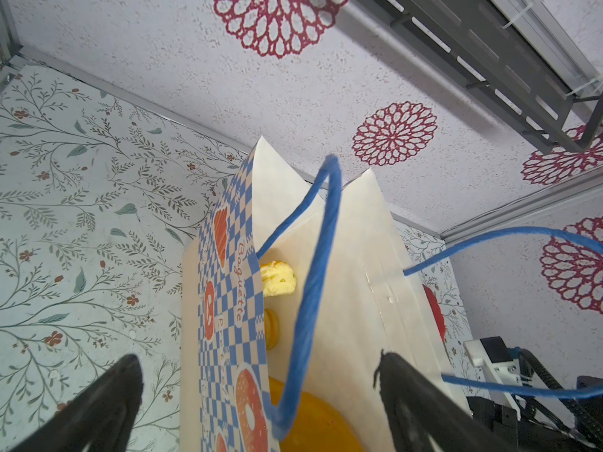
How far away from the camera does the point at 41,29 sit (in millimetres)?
359

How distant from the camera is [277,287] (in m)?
0.347

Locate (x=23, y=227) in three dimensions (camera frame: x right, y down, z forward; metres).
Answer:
(-0.361, 0.002, 0.277)

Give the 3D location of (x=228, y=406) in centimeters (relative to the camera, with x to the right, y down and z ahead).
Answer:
(-5.2, 12.0, 17.4)

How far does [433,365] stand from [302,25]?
449 millimetres

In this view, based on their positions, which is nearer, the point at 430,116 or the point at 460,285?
the point at 430,116

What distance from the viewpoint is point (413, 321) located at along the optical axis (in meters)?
0.217

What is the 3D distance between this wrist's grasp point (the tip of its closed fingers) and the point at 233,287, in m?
0.100

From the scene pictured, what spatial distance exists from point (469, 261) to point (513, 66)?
2.024 ft

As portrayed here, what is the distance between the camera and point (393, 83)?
492mm

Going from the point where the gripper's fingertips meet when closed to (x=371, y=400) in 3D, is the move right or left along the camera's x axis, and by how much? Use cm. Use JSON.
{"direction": "right", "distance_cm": 7.8}

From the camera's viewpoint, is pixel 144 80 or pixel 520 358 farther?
pixel 144 80

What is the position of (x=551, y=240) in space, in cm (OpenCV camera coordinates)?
(62.7, 3.3, 75.2)

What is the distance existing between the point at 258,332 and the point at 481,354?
0.378 metres

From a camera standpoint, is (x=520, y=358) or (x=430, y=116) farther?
(x=430, y=116)

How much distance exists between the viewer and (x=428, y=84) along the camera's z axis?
1.640ft

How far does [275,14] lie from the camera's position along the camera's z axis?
0.385m

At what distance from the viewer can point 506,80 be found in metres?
0.386

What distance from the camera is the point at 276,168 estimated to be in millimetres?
208

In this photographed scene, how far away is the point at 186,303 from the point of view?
32.7cm

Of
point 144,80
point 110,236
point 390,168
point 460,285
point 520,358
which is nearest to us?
point 110,236

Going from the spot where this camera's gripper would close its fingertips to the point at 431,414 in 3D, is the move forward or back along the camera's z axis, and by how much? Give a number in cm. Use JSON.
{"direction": "back", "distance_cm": 1.9}

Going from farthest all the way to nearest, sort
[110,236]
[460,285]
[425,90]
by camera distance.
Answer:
[460,285] > [425,90] > [110,236]

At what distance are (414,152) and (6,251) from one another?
2.459 feet

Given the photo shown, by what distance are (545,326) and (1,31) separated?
1.245 m

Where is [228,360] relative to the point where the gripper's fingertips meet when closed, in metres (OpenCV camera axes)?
(-0.040, 0.043, 0.087)

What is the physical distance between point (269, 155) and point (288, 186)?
3.4 centimetres
